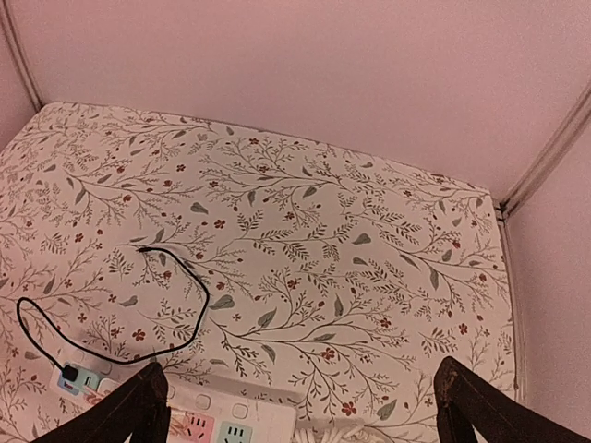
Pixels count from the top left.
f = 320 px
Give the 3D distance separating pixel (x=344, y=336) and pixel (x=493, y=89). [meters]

0.447 meters or so.

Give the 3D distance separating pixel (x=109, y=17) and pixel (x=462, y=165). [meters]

0.739 meters or so.

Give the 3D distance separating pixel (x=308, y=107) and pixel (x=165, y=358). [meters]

0.458 meters or so.

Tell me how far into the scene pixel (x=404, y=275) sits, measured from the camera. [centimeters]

44.6 centimeters.

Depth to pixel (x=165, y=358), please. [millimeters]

Roughly 341 millimeters from the viewpoint.

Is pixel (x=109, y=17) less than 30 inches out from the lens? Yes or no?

yes

